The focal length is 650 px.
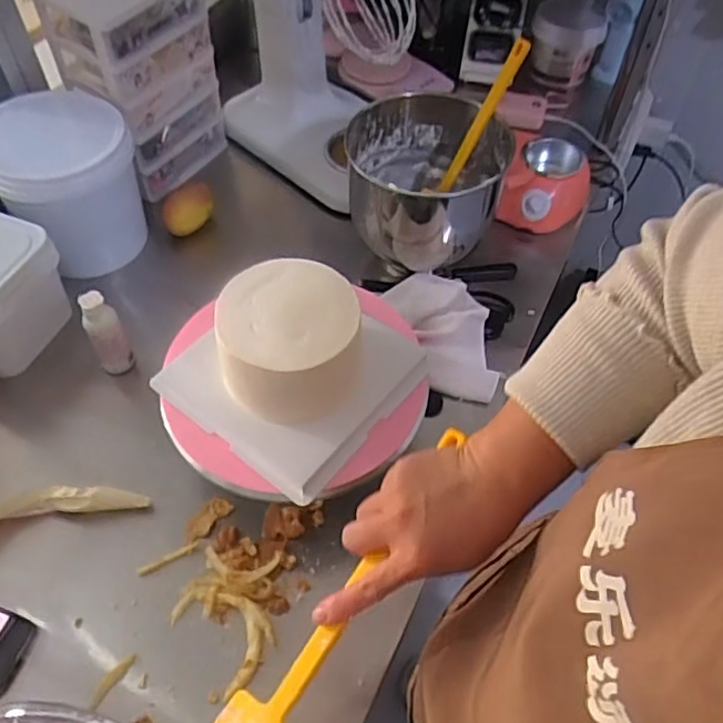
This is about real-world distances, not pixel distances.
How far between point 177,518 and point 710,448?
610mm

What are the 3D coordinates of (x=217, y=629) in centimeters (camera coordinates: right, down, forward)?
(-15.0, 27.9, 67.9)

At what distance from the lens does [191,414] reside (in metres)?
0.688

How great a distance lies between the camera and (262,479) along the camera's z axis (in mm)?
653

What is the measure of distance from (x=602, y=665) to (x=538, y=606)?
50 millimetres

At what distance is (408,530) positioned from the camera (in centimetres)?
42.2

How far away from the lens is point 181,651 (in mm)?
671

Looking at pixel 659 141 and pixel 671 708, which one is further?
pixel 659 141

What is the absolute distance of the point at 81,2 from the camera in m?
0.871

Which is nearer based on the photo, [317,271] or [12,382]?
[317,271]

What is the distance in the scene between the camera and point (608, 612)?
313 mm

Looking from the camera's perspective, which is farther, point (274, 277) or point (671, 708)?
point (274, 277)

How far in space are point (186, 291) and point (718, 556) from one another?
0.816 metres

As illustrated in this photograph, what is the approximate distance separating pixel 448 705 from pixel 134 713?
15.13 inches

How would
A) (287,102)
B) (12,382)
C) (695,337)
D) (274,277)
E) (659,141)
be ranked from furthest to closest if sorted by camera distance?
1. (659,141)
2. (287,102)
3. (12,382)
4. (274,277)
5. (695,337)

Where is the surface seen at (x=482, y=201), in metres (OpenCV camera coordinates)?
(0.177, -0.234, 0.951)

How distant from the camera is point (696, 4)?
116.1 centimetres

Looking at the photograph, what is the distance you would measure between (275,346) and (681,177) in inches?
41.47

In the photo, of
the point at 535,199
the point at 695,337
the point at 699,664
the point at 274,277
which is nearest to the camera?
the point at 699,664

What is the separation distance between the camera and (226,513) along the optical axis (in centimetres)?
75.8

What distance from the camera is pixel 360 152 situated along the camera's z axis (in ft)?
3.099

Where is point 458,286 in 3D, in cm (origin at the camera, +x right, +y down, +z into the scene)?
(13.7, -10.5, 91.6)

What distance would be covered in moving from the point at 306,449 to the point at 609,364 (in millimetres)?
337
